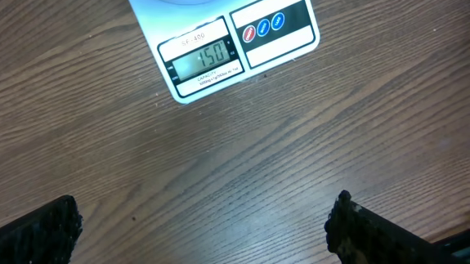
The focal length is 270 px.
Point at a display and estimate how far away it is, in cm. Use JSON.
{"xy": [211, 55], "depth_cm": 25.3}
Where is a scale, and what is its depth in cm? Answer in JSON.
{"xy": [227, 21], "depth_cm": 24.5}
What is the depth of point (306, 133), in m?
0.284
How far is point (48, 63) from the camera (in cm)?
27.1
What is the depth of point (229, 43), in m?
0.251
